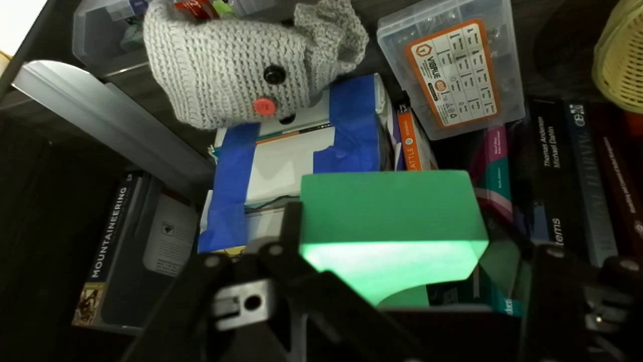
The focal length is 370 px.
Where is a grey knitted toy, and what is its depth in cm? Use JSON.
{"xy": [231, 70], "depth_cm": 29.7}
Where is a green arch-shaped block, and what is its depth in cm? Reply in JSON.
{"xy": [389, 206], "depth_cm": 14.8}
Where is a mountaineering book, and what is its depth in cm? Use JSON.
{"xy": [110, 236], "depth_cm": 52.3}
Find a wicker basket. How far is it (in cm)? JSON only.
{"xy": [623, 60], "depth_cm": 30.4}
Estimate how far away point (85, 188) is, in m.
0.533
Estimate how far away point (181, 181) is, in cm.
56.2
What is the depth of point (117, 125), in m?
0.438
